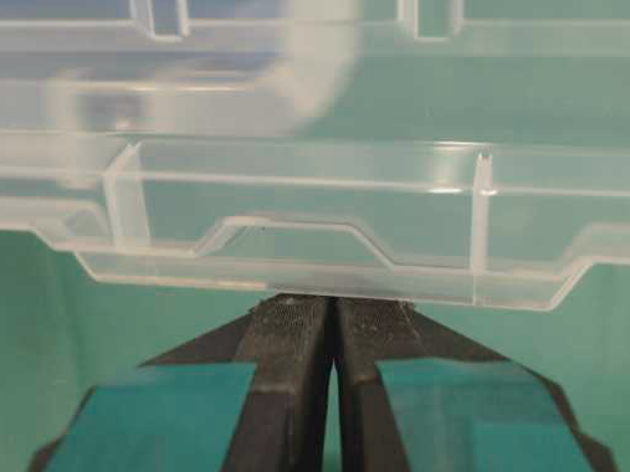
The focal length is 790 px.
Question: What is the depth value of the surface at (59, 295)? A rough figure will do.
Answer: 0.36 m.

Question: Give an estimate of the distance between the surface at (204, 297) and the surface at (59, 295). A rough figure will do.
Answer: 0.07 m.

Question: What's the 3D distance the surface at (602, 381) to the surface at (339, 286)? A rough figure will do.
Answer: 0.27 m.

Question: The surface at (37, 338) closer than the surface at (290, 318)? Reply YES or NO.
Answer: NO.

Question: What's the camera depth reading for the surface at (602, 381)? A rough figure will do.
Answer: 0.36 m.

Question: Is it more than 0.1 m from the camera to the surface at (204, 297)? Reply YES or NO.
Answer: YES.

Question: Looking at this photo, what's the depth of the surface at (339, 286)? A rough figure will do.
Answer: 0.13 m.

